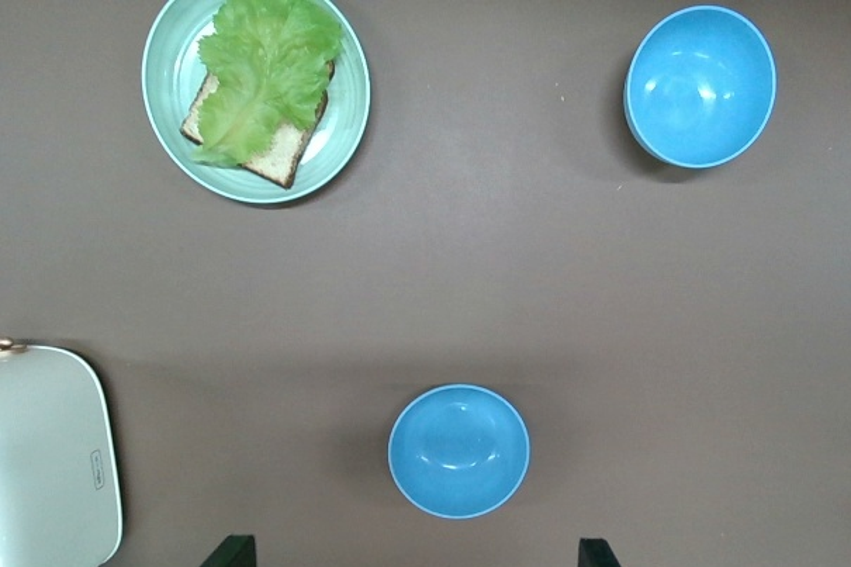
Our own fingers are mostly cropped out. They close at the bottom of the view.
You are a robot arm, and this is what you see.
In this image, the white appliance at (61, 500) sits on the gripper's left.
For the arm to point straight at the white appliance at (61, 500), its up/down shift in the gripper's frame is 9.7 centimetres down.
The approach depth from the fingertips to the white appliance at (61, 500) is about 28.9 centimetres.
